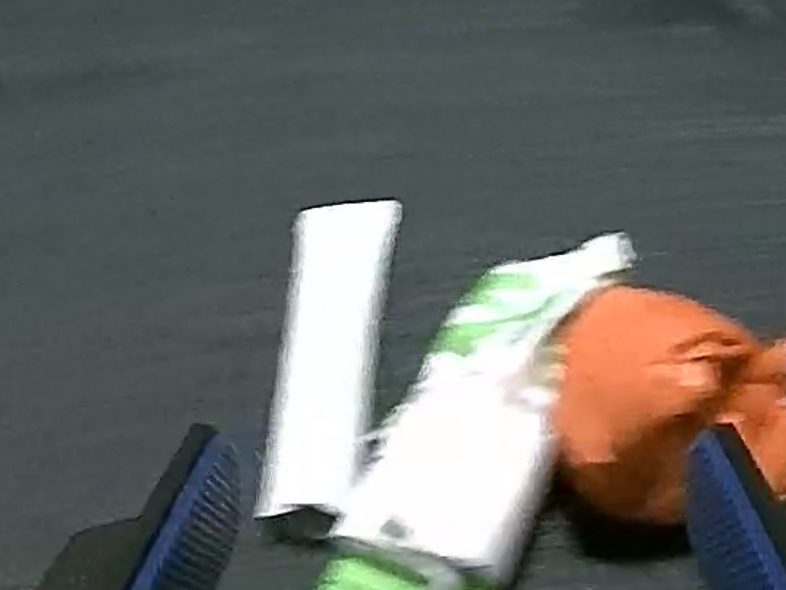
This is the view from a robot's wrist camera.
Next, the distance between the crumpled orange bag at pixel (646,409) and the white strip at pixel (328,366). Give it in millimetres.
71 mm
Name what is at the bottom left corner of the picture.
a gripper finger
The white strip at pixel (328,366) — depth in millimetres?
185 mm
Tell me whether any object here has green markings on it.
Yes, a white packet has green markings.
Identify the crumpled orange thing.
It looks like a crumpled orange bag or wrapper.
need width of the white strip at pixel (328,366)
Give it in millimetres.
21 mm
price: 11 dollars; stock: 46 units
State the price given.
11 dollars
